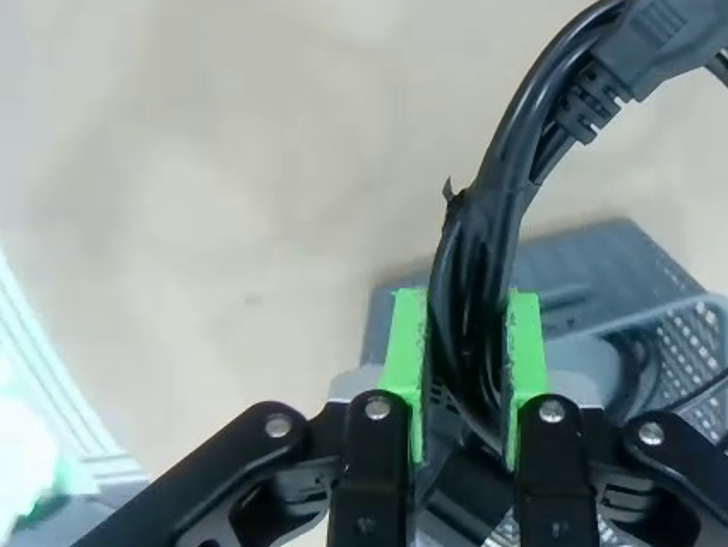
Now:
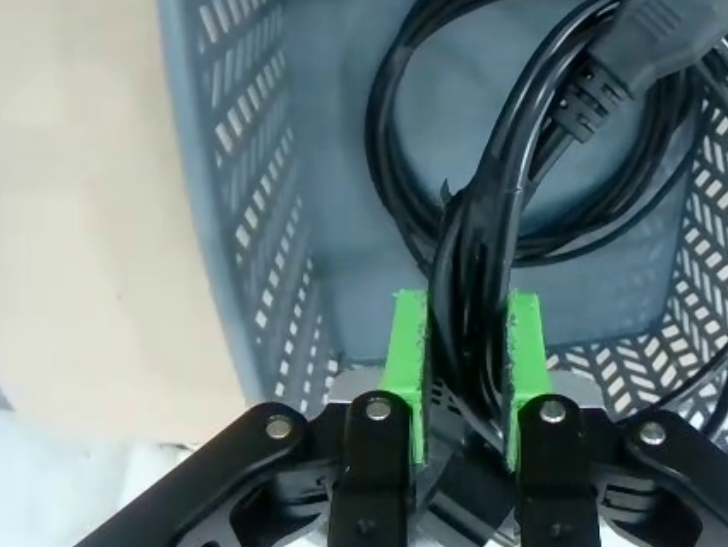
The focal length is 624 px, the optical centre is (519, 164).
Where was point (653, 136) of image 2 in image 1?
[629, 382]
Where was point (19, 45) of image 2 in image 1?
[223, 411]
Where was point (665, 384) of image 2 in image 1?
hidden
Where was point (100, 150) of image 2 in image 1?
hidden
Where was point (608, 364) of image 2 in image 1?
hidden
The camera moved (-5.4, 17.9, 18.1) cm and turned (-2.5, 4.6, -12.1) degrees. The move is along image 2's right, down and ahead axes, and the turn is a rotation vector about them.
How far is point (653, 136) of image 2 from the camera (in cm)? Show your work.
Same point in image 1: (629, 382)
Lens distortion: too large to triangulate
Depth ~ 30.8 cm
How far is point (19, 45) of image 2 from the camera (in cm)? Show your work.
Same point in image 1: (223, 411)
Lens distortion: too large to triangulate
Depth ~ 23.5 cm
